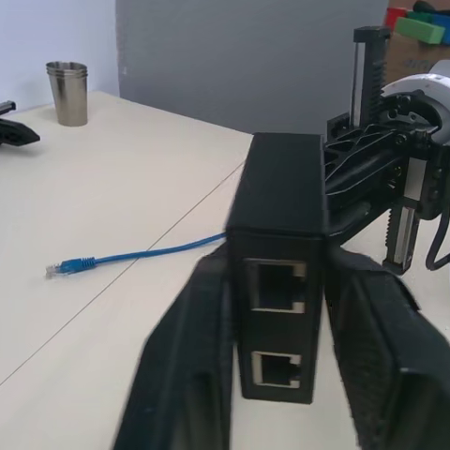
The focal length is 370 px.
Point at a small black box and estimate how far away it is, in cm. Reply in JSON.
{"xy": [276, 227], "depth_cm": 7.6}
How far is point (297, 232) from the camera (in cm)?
7.5
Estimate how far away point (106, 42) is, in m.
0.76
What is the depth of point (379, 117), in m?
0.16
